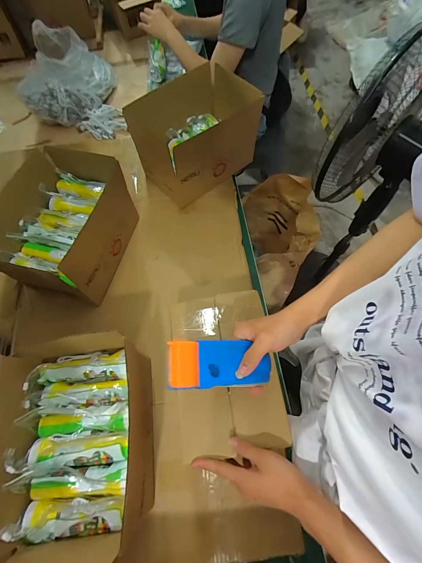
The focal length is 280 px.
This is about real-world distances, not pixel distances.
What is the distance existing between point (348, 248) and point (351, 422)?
34.16 inches

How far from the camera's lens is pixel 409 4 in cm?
163.9

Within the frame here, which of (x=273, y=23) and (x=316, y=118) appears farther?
(x=316, y=118)

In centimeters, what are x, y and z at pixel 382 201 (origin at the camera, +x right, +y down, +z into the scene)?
(49.2, -22.8, 81.3)

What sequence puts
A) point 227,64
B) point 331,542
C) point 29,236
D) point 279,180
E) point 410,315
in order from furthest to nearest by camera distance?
point 279,180, point 227,64, point 29,236, point 331,542, point 410,315

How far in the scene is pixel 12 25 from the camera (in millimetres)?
1026

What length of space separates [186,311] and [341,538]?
1.209 feet

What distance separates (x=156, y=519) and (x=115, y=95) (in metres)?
1.194

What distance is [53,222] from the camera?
645 mm

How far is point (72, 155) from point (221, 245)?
1.271ft

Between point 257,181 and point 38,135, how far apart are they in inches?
48.60

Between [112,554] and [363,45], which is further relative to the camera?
[363,45]

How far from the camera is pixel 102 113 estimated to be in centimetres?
91.1

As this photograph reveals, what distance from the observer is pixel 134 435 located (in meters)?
0.445

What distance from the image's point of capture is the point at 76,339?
45.1 cm

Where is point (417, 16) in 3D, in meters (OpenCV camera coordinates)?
(1.133, -1.448, 1.553)

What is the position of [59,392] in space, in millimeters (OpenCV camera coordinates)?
(-261, 190, 488)

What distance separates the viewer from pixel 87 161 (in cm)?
61.7

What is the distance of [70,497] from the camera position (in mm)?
431

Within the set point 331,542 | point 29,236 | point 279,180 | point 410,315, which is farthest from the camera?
point 279,180

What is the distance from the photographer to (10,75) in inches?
44.13

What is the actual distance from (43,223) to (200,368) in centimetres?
52.5
